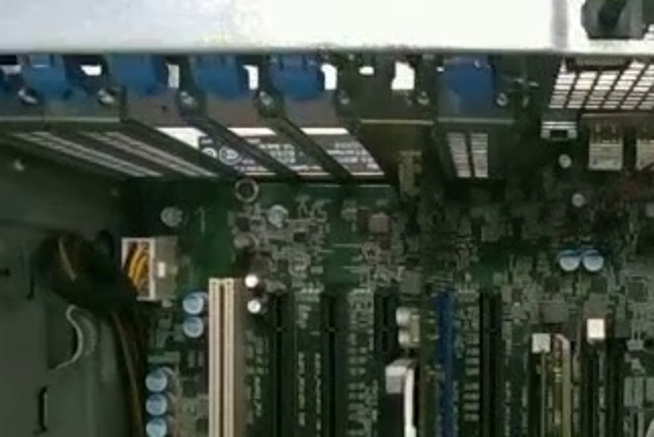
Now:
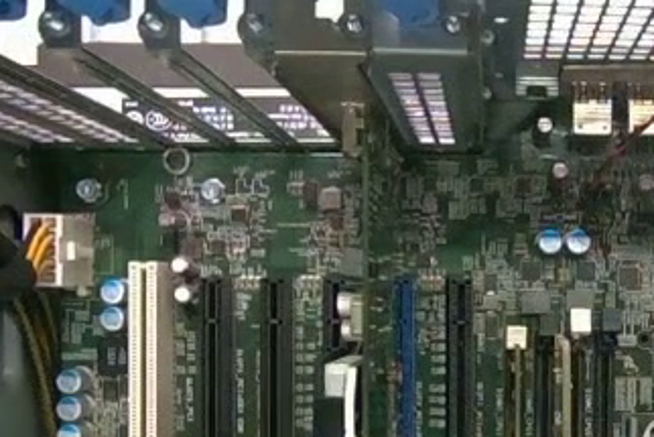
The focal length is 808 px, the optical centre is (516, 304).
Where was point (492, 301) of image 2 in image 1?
[518, 311]
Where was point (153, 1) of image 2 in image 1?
[267, 82]
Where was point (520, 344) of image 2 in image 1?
[545, 349]
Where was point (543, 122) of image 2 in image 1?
[563, 159]
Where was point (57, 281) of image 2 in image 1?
[151, 295]
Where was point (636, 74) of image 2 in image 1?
[643, 120]
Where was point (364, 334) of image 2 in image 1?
[421, 342]
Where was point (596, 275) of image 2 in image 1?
[608, 289]
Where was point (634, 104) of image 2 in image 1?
[641, 144]
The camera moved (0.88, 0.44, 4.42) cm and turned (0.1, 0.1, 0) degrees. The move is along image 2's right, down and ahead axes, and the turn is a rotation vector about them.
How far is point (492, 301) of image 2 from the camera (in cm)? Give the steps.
Match in image 1: (518, 311)
Lens distortion: small
Without the rotation = (518, 311) rotated by (-0.1, -0.1, 0) degrees = (517, 312)
Parallax in x = 517 - 492 = 25 px
Pixels from centre = 517 - 516 = 1 px
Depth = (focal length · move right - pixels from centre · move ahead) / parallax = (808 · 0.88 - 1 · 4.42) / 25 = (711.04 - 4.42) / 25 = 706.62 / 25 = 28.3 cm
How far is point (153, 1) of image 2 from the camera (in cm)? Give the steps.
Match in image 1: (267, 82)
Lens distortion: small
Without the rotation = (267, 82) rotated by (-0.1, -0.1, 0) degrees = (266, 83)
Parallax in x = 266 - 153 = 113 px
Pixels from centre = 266 - 516 = -250 px
Depth = (focal length · move right - pixels from centre · move ahead) / parallax = (808 · 0.88 - (-250) · 4.42) / 113 = (711.04 - (-1105)) / 113 = 1816.04 / 113 = 16.1 cm
